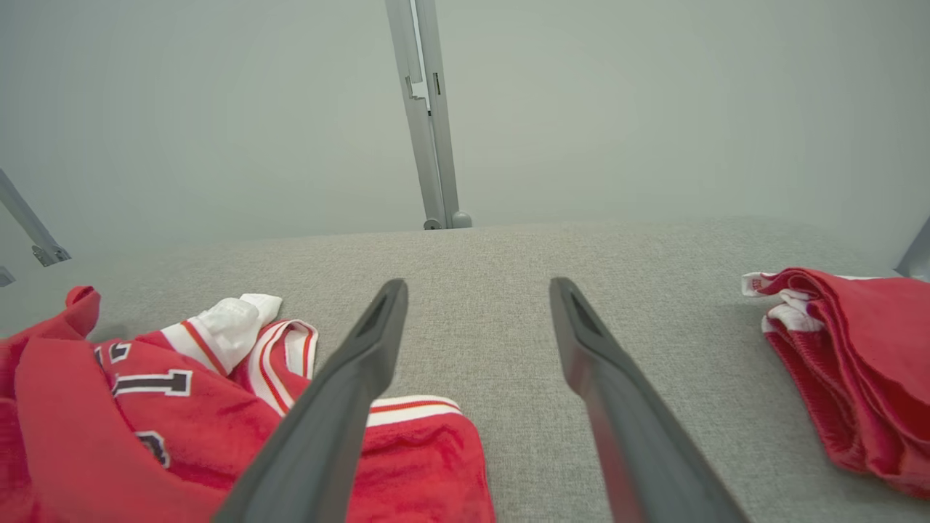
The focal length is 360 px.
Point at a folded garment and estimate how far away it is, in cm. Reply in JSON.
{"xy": [857, 363], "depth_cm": 16.0}
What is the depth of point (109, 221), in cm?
82.3
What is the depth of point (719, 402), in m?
0.205
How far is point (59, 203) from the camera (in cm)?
80.8
